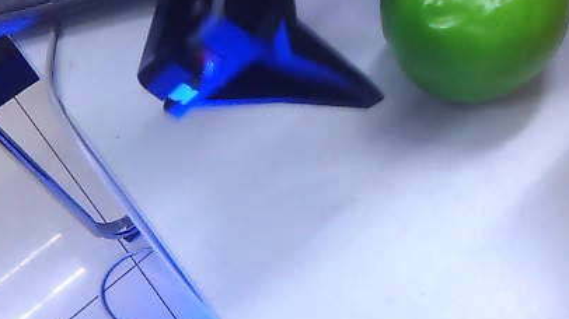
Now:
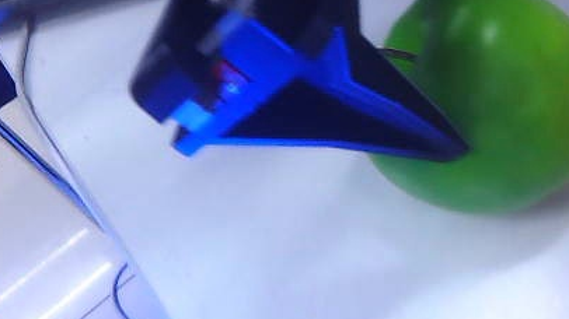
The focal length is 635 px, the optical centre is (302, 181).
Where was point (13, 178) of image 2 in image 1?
out of view
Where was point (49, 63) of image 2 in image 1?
[77, 66]
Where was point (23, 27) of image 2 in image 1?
[50, 32]
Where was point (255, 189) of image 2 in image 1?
[280, 183]
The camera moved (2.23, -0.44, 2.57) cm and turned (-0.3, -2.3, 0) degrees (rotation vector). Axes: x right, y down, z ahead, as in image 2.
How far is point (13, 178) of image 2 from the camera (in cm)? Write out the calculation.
Same point in image 1: out of view, so can't triangulate
Depth ≈ 130.3 cm
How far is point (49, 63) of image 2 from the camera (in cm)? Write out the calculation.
Same point in image 1: (77, 66)
Lens distortion: small
Corrected for the turn = (77, 66) rotated by (0.3, 2.3, 0) degrees = (105, 64)
Shift in x = 105 - 49 = 56 px
Pixels from centre = 105 - 302 = -197 px
Depth = (focal length * move right - pixels from centre * move ahead) / shift = (635 * 2.23 - (-197) * 2.57) / 56 = (1416.05 - (-506.29)) / 56 = 1922.34 / 56 = 34.3 cm
